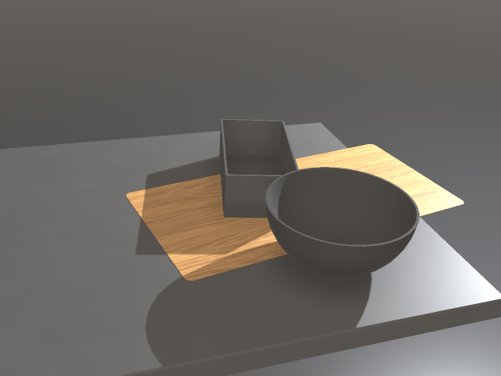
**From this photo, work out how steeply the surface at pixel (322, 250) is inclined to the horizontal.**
82°

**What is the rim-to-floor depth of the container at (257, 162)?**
0.06 m

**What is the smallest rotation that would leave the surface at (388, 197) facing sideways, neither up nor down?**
14°

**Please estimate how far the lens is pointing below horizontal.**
29°

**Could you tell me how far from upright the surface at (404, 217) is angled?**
17°

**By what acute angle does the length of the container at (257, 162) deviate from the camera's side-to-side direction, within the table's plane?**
86°

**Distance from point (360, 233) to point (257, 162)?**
0.24 m

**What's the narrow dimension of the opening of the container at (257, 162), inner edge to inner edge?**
0.09 m

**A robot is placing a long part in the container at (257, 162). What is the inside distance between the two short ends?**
0.18 m

